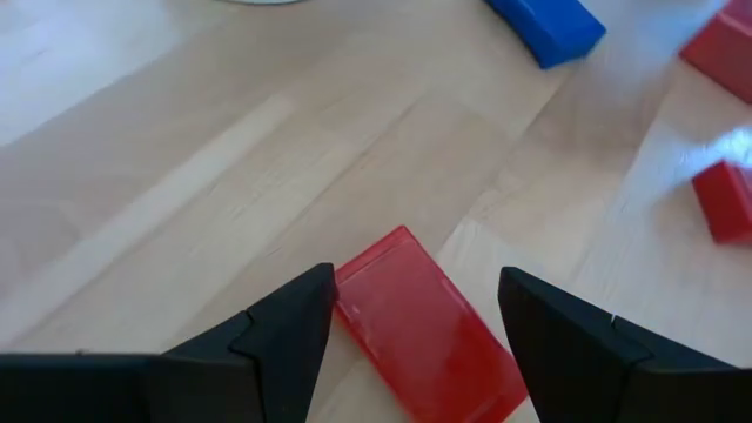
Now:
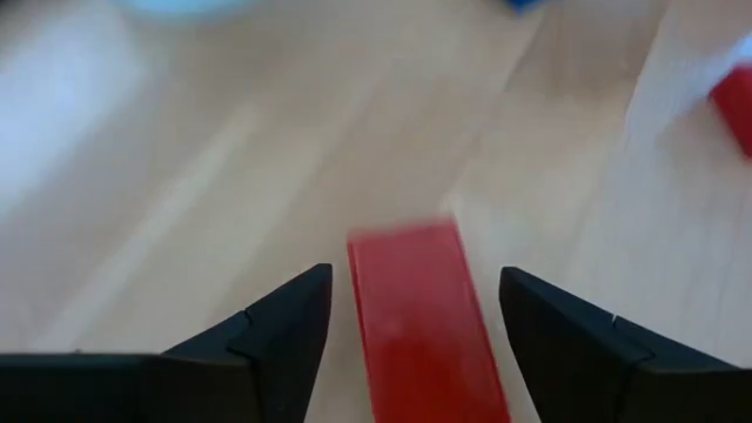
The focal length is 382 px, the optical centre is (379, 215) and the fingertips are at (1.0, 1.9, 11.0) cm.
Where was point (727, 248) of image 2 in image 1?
[695, 319]
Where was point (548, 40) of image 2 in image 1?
[566, 99]
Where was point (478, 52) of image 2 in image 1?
[505, 95]
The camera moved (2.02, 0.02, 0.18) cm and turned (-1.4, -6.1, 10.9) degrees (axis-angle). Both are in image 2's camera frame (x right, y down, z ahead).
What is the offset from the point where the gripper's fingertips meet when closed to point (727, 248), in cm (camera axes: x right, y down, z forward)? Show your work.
In image 1: (695, 319)
Lens distortion: small
With the camera's turn undone = (695, 319) rotated by (1.4, 6.1, -10.9) degrees = (784, 248)
Parallax in x = 784 − 727 = 57 px
Pixels from centre = 784 − 379 = 405 px
Depth = (focal length × move right − pixels from centre × move ahead) ÷ parallax = (382 × 2.02 − 405 × 0.18) ÷ 57 = (771.64 − 72.9) ÷ 57 = 698.74 ÷ 57 = 12.3 cm
Right of the camera ≈ 11.4 cm
Down from the camera ≈ 1.1 cm
Offset = (right, down, depth) − fingertips = (11.4, 1.1, 12.3) − (1.0, 1.9, 11.0) = (10.4, -0.8, 1.3) cm
If I closed now, would that point be between the fingertips? no
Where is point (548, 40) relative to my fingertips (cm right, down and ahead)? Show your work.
In image 1: (566, 99)
Lens distortion: small
With the camera's turn undone = (566, 99) rotated by (1.4, 6.1, -10.9) degrees = (592, 42)
Parallax in x = 592 − 548 = 44 px
Pixels from centre = 592 − 379 = 213 px
Depth = (focal length × move right − pixels from centre × move ahead) ÷ parallax = (382 × 2.02 − 213 × 0.18) ÷ 44 = (771.64 − 38.34) ÷ 44 = 733.3 ÷ 44 = 16.7 cm
Right of the camera = (x − centre x) × depth ÷ focal length = (548 − 379) × 16.7 ÷ 382 = 7.4 cm
Down from the camera = (y − centre y) × depth ÷ focal length = (40 − 215) × 16.7 ÷ 382 = -7.7 cm
Offset = (right, down, depth) − fingertips = (7.4, -7.7, 16.7) − (1.0, 1.9, 11.0) = (6.4, -9.6, 5.7) cm
If I closed now, would that point be between the fingertips? no
